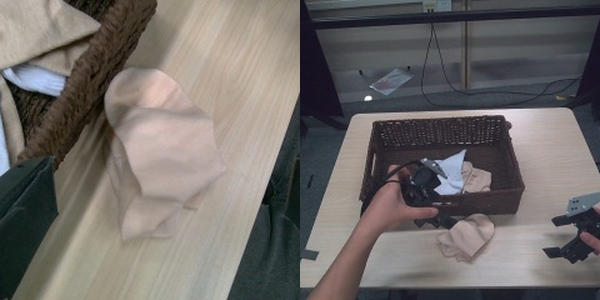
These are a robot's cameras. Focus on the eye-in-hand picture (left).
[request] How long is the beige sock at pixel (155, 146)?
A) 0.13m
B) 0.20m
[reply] A)
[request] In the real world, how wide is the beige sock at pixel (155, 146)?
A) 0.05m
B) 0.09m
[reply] B)
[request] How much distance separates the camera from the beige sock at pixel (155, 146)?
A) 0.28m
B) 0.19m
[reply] B)
